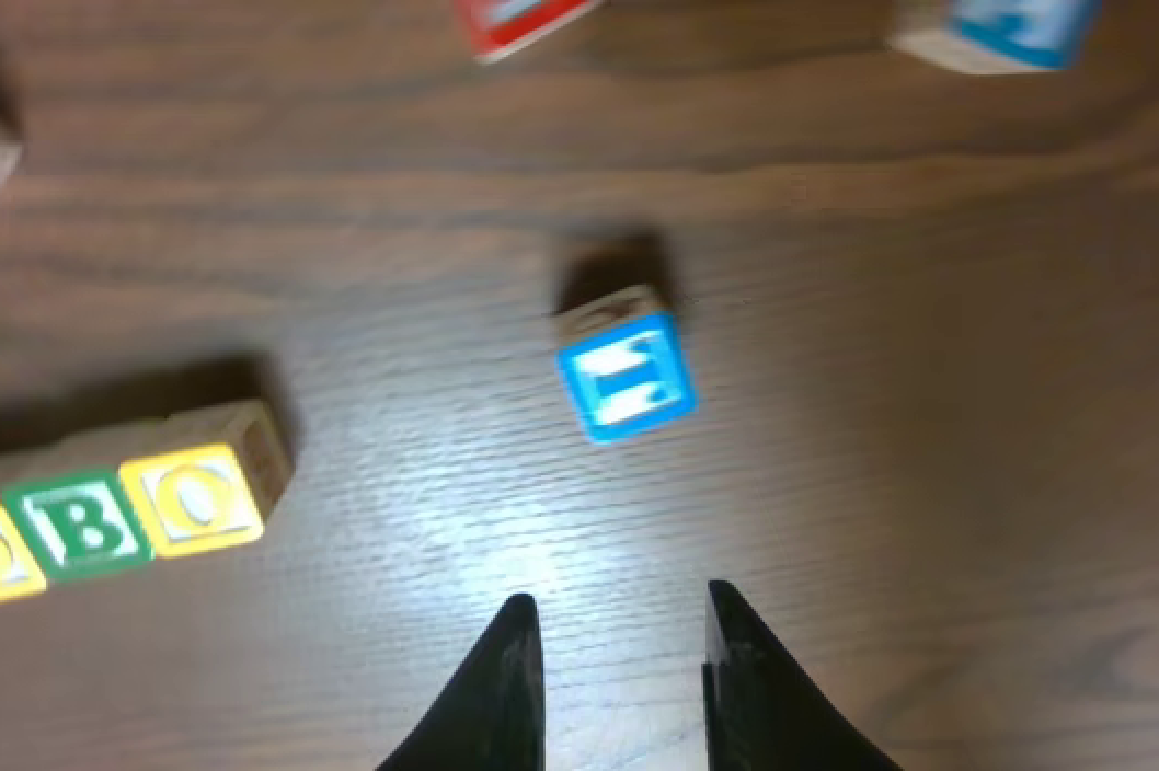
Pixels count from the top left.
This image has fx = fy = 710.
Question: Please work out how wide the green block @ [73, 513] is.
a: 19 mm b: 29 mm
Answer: b

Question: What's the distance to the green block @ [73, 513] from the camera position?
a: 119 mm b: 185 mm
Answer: b

